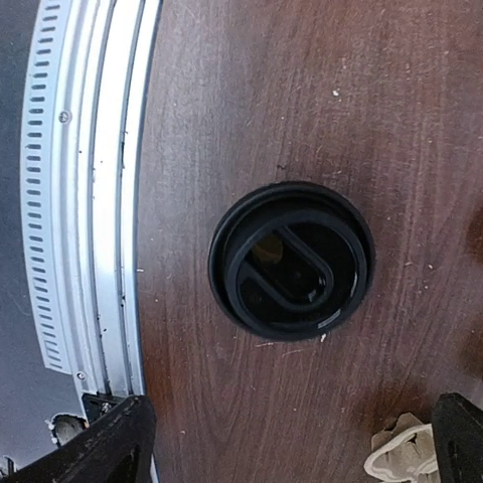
**Question:** What's the along-axis gap between the gripper tips and the round black plastic lid @ <291, 261> in millimetres? A rough figure will do.
**Answer:** 85mm more.

**Question:** The round black plastic lid @ <291, 261>: lateral and vertical shift needed to align the TCP in millimetres? A rough figure will do.
**Answer:** Correction is 1mm left and 11mm up.

